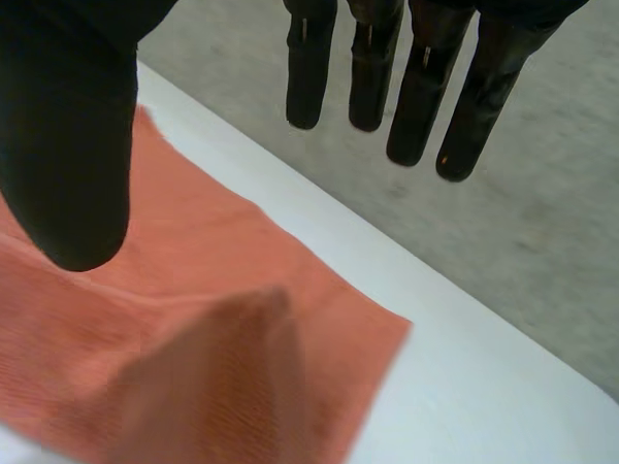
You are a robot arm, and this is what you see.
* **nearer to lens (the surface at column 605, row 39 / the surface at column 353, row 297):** surface at column 353, row 297
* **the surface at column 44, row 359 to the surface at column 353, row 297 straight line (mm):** 259
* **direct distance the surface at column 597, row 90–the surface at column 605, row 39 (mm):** 62
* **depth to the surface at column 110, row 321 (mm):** 212
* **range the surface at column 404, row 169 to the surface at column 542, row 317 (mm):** 301
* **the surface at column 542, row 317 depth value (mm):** 606
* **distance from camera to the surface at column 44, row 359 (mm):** 175
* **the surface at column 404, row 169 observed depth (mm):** 653
